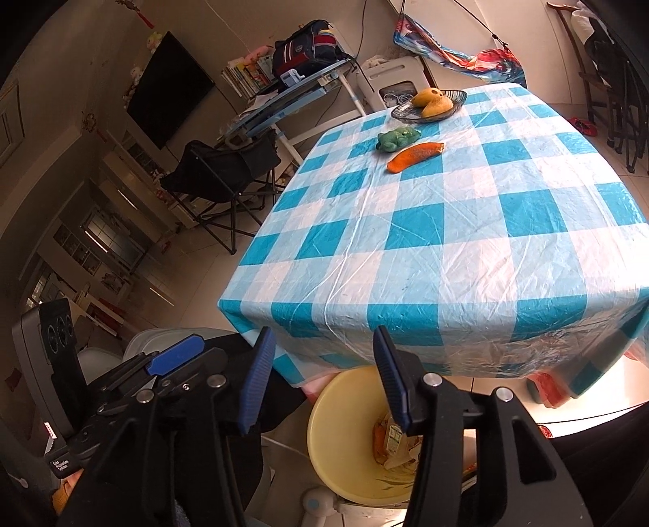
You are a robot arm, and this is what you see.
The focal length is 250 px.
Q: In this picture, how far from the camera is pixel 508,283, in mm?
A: Depth: 132 millimeters.
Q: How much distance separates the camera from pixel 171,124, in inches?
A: The camera is 68.7 inches from pixel 171,124.
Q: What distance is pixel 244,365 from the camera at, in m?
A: Estimated at 0.087 meters.
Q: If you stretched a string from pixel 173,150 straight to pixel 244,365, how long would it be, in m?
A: Somewhere around 2.938 meters.
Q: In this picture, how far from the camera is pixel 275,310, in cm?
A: Estimated at 24.7 centimeters.
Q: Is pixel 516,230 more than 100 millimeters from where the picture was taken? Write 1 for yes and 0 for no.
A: 1
